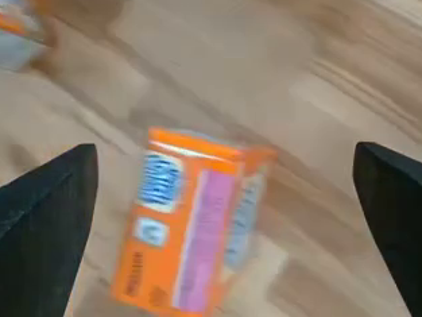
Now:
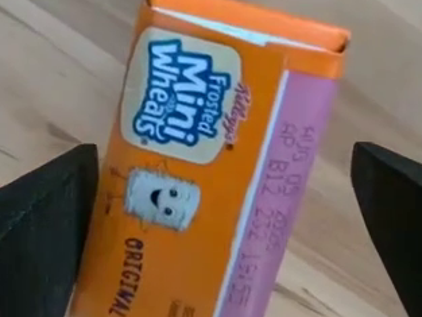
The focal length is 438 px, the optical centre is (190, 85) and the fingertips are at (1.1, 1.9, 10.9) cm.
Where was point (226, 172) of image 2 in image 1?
[178, 218]
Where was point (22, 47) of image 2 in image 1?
[110, 162]
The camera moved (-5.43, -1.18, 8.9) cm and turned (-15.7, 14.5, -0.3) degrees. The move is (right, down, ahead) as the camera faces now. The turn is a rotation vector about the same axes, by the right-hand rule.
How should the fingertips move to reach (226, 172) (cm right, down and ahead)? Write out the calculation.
Same point in image 1: (178, 218)
Lens distortion: small
With the camera's turn undone = (178, 218) rotated by (15.7, -14.5, 0.3) degrees = (66, 96)
Shift in x = 66 - 226 = -160 px
Pixels from centre = 66 - 190 = -124 px
Depth = (focal length * move right - pixels from centre * move ahead) / shift = (438 * (-5.43) - (-124) * 8.9) / (-160) = (-2378.34 - (-1103.6)) / (-160) = -1274.74 / (-160) = 8.0 cm
Right of the camera = (x - centre x) * depth / focal length = (226 - 190) * 8.0 / 438 = 0.7 cm
Down from the camera = (y - centre y) * depth / focal length = (172 - 85) * 8.0 / 438 = 1.6 cm
From the fingertips = (right, down, depth) - fingertips = (0.7, 1.6, 8.0) - (1.1, 1.9, 10.9) = (-0.4, -0.3, -2.9) cm
Between the fingers? maybe
